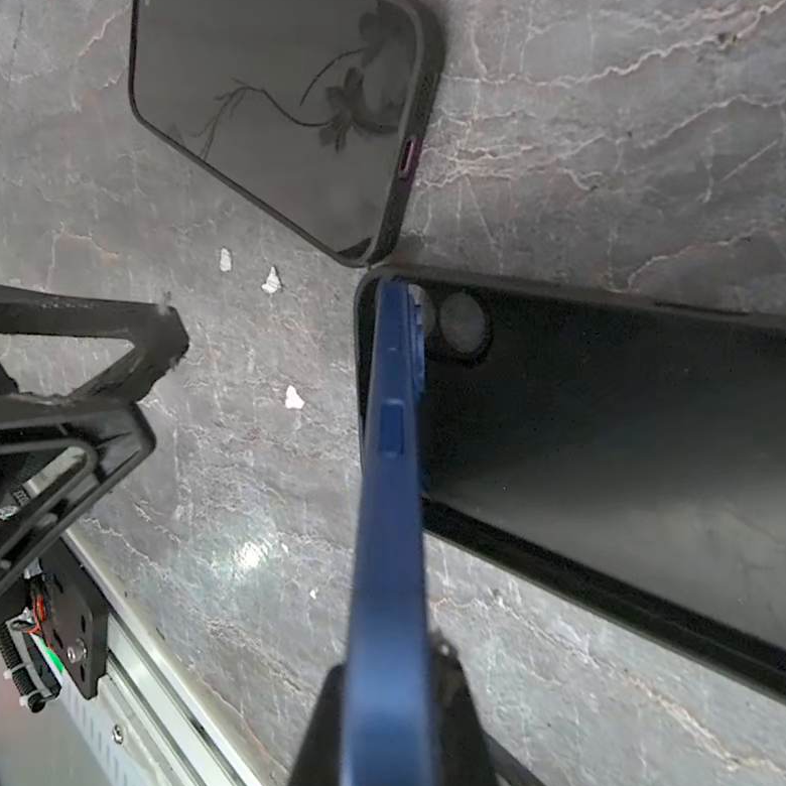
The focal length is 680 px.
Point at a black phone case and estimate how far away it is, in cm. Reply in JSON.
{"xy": [785, 463], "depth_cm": 14.1}
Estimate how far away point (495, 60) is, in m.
0.18
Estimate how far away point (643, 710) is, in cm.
17.2
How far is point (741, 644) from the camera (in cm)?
15.3
